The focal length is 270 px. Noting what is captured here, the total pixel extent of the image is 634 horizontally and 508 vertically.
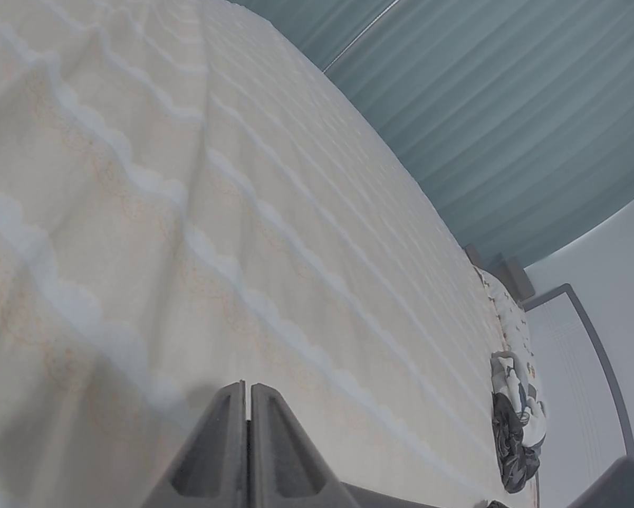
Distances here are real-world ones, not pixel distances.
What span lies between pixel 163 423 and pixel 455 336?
52.4cm

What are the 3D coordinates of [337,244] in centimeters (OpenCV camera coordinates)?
(2.1, -1.0, 28.1)

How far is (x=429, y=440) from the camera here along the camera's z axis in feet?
0.841

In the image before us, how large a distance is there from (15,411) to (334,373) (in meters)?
0.180

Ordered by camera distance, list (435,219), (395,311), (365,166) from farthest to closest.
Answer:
1. (435,219)
2. (365,166)
3. (395,311)

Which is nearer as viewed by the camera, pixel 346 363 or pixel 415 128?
pixel 346 363

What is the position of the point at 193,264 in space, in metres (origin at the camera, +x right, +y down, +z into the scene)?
(-0.066, 0.006, 0.136)

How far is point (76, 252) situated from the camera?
87mm

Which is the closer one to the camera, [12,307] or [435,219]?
[12,307]

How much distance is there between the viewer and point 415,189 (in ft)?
3.173

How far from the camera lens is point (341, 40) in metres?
1.129

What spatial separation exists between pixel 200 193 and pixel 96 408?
136 millimetres

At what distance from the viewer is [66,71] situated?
110 millimetres

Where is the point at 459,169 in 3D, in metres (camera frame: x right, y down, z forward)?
(0.780, -0.436, 1.408)

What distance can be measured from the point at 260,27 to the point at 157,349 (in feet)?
3.075

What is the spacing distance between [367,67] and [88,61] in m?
1.367

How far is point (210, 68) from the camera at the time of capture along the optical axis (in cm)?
26.9

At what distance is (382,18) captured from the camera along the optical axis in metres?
1.039

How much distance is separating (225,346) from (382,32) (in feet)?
4.848

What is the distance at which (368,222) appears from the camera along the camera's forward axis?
1.269 ft

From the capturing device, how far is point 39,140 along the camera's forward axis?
0.086 metres

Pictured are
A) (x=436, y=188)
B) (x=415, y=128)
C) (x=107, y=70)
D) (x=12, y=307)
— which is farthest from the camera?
(x=436, y=188)
